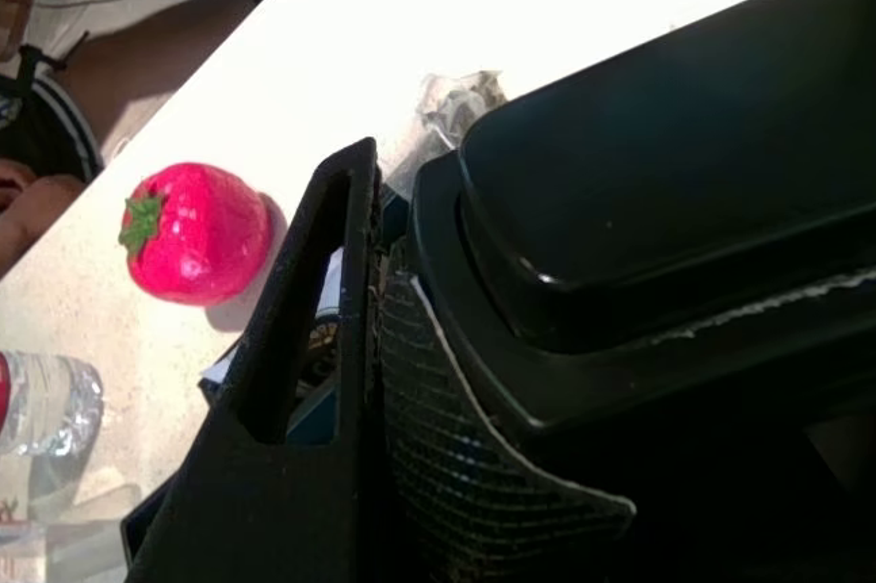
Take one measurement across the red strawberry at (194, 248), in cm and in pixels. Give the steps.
Actual size: about 7.5 cm
Edges: (180, 305), (215, 166)
Size in the image = sqrt((215 - 180)^2 + (305 - 166)^2) = 143 px
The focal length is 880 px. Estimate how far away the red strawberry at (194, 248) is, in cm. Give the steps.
Distance from the camera = focal length * actual size / size in the image = 880 * 7.5 / 143 = 46.2 cm
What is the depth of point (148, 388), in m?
0.534
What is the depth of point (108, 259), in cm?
59.7
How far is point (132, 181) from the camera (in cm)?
59.8
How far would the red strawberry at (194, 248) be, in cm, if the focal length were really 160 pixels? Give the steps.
Distance from the camera = focal length * actual size / size in the image = 160 * 7.5 / 143 = 8.4 cm
